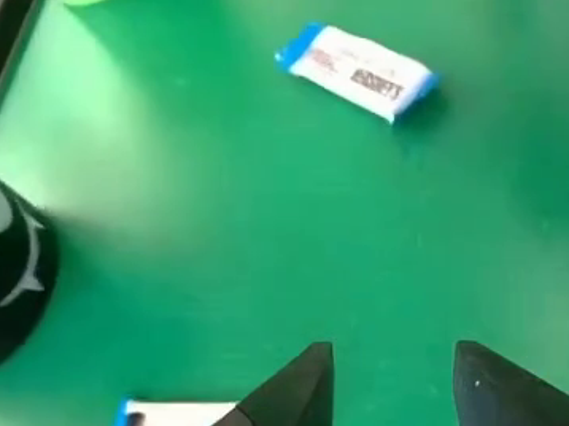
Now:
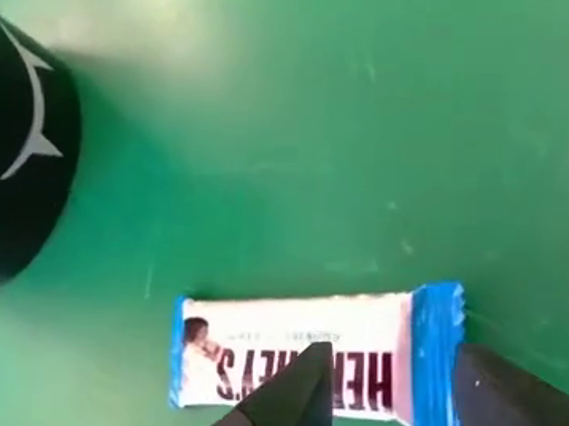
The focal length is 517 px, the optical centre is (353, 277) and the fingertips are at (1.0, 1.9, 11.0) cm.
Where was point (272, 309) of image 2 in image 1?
[191, 408]
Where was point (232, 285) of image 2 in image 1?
[164, 391]
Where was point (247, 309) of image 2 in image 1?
[177, 407]
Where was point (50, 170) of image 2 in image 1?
[31, 300]
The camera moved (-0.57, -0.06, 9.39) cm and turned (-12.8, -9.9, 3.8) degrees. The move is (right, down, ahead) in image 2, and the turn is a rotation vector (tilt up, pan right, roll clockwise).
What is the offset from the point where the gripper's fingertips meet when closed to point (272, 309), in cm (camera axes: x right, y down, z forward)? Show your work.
In image 1: (191, 408)
Lens distortion: small
Without the rotation = (191, 408) rotated by (12.8, 9.9, -3.8) degrees = (293, 294)
Shift in x = 293 − 272 = 21 px
Pixels from centre = 293 − 353 = -60 px
Depth = (focal length × move right − pixels from centre × move ahead) ÷ shift = (517 × (-0.57) − (-60) × 9.39) ÷ 21 = (-294.69 − (-563.4)) ÷ 21 = 268.71 ÷ 21 = 12.8 cm
Right of the camera = (x − centre x) × depth ÷ focal length = (272 − 353) × 12.8 ÷ 517 = -2.0 cm
Down from the camera = (y − centre y) × depth ÷ focal length = (309 − 277) × 12.8 ÷ 517 = 0.8 cm
From the fingertips = (right, down, depth) − fingertips = (-2.0, 0.8, 12.8) − (1.0, 1.9, 11.0) = (-3.0, -1.1, 1.8) cm
Would the fingertips close on that exact spot? no
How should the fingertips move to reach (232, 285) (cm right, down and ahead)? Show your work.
In image 1: (164, 391)
Lens distortion: small
Without the rotation = (164, 391) rotated by (12.8, 9.9, -3.8) degrees = (267, 280)
Shift in x = 267 − 232 = 35 px
Pixels from centre = 267 − 353 = -86 px
Depth = (focal length × move right − pixels from centre × move ahead) ÷ shift = (517 × (-0.57) − (-86) × 9.39) ÷ 35 = (-294.69 − (-807.54)) ÷ 35 = 512.85 ÷ 35 = 14.7 cm
Right of the camera = (x − centre x) × depth ÷ focal length = (232 − 353) × 14.7 ÷ 517 = -3.4 cm
Down from the camera = (y − centre y) × depth ÷ focal length = (285 − 277) × 14.7 ÷ 517 = 0.2 cm
From the fingertips = (right, down, depth) − fingertips = (-3.4, 0.2, 14.7) − (1.0, 1.9, 11.0) = (-4.4, -1.7, 3.7) cm
Would the fingertips close on that exact spot? no
